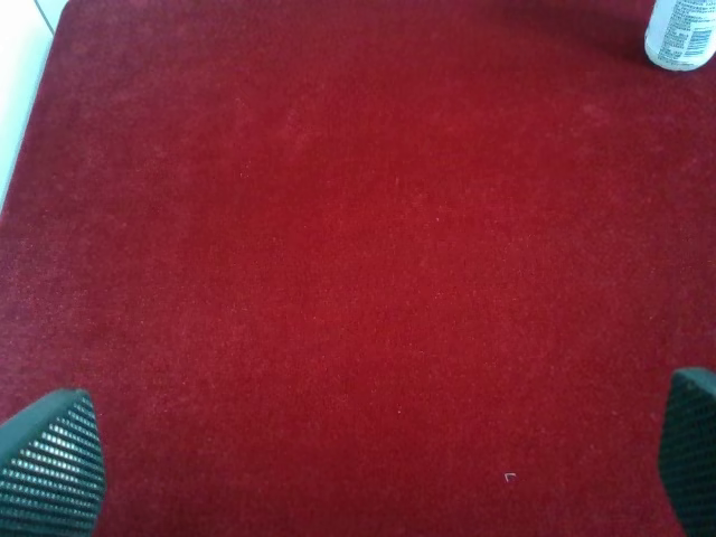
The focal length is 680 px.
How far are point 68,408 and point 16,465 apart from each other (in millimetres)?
15

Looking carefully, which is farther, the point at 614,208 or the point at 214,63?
the point at 214,63

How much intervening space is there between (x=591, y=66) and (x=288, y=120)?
22.3 cm

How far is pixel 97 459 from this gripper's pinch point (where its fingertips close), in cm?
5.0

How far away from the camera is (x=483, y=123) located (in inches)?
18.84

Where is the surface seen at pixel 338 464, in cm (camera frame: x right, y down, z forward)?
(-1.2, 10.1, 35.6)

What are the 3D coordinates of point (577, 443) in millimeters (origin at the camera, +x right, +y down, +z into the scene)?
(111, 89, 352)

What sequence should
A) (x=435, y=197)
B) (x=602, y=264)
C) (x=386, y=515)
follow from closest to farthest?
(x=386, y=515), (x=602, y=264), (x=435, y=197)

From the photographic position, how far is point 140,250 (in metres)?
0.443

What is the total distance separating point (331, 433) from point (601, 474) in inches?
5.43

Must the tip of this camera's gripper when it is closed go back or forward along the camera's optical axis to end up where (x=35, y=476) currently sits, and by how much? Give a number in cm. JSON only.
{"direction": "back", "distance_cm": 2.2}

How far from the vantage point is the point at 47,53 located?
0.565m

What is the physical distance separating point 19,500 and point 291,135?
413mm

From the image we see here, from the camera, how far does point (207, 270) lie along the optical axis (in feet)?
1.409

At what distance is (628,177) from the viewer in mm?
443

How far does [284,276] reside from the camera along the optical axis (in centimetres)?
42.2

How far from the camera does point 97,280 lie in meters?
0.433

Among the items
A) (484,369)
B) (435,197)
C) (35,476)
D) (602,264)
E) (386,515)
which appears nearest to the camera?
(35,476)

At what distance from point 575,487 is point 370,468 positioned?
0.102 meters

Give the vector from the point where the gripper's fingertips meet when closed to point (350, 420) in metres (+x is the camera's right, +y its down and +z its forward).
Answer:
(-0.009, 0.053, 0.248)

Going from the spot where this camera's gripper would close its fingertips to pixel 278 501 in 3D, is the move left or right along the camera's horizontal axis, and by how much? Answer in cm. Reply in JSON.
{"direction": "left", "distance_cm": 4.6}

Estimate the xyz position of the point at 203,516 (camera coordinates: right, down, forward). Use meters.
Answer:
(-0.080, 0.124, 0.347)

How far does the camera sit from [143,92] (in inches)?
20.64

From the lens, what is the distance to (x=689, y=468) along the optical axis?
0.365 feet

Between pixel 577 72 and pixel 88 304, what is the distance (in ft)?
1.216

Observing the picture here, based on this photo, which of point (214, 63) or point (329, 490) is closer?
point (329, 490)
